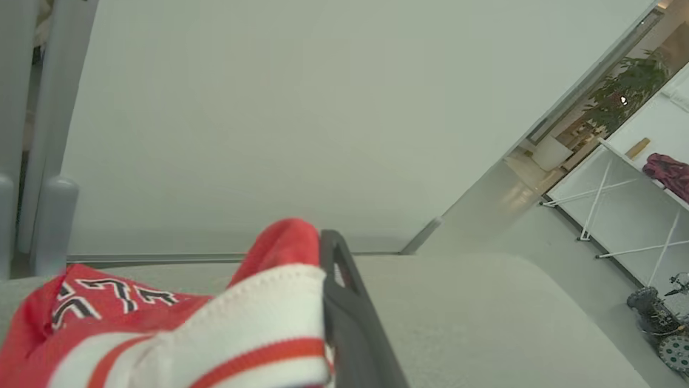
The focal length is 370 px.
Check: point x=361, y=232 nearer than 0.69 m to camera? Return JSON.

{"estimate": false}

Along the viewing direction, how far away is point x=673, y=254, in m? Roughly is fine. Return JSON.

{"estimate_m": 3.02}

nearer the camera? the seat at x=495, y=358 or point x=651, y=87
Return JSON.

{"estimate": "seat at x=495, y=358"}

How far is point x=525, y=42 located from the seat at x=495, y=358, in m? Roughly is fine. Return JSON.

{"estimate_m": 0.59}

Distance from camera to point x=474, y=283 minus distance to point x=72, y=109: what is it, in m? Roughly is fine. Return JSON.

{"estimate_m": 0.24}

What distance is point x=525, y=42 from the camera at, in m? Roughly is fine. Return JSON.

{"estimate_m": 0.75}

